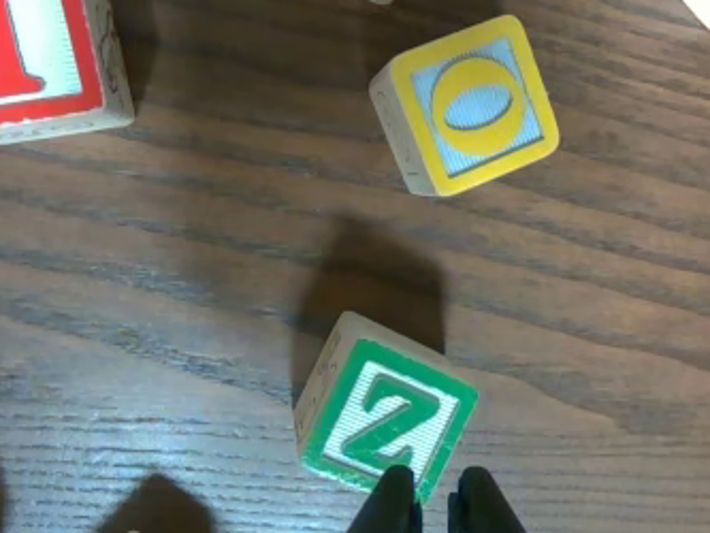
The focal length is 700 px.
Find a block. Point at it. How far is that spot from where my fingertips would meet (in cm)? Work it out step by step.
Where the fingertips would meet: pixel (422, 507), depth ≈ 9.5 cm
Block: pixel (459, 92), depth ≈ 14.0 cm
Forward = object depth - fingertip depth = 14.0 - 9.5 = 4.5 cm
Right of the fingertips ≈ 0.7 cm
Down from the fingertips ≈ -6.8 cm
Total distance = √(forward² + right² + down²) = √(4.5² + 0.7² + (-6.8)²) = 8.2 cm
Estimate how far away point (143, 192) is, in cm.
15.7
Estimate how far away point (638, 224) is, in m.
0.186
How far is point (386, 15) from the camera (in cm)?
16.5
